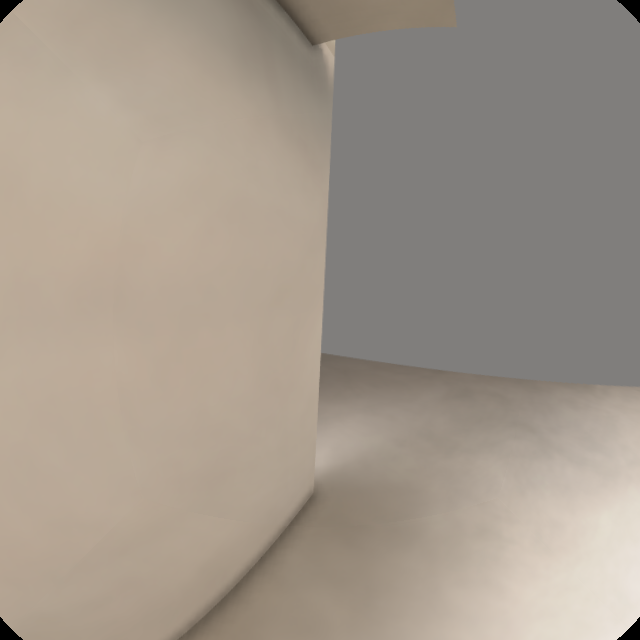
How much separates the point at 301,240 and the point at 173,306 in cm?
21.3

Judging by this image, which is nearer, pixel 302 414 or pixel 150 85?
pixel 150 85

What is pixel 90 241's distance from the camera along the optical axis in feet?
0.363

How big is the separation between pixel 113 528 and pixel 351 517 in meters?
0.443

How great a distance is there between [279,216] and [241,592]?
540mm

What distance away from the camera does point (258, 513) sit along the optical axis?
0.988ft

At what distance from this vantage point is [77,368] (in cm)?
10.9

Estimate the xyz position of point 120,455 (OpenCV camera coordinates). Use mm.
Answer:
(-144, 98, 133)

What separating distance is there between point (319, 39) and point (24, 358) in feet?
1.831

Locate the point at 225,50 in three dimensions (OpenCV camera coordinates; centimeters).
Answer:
(-9.5, -27.1, 15.2)

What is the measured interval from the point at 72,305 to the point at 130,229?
0.206 ft

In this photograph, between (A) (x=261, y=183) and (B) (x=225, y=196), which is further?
(A) (x=261, y=183)

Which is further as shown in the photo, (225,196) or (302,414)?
(302,414)

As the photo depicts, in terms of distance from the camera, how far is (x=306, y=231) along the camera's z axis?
35.7 cm

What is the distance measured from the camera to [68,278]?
0.331 feet

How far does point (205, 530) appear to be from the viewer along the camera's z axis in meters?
0.205

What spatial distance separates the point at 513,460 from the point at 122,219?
36.11 inches

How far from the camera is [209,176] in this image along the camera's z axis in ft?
0.619

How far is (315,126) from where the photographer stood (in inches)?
13.36

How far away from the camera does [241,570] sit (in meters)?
0.258

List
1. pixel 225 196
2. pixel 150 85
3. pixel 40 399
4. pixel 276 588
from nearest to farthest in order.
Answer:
pixel 40 399
pixel 150 85
pixel 225 196
pixel 276 588

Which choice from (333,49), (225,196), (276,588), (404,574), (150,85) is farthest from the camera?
(333,49)

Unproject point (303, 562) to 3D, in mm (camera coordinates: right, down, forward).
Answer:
(-27, 403, 306)
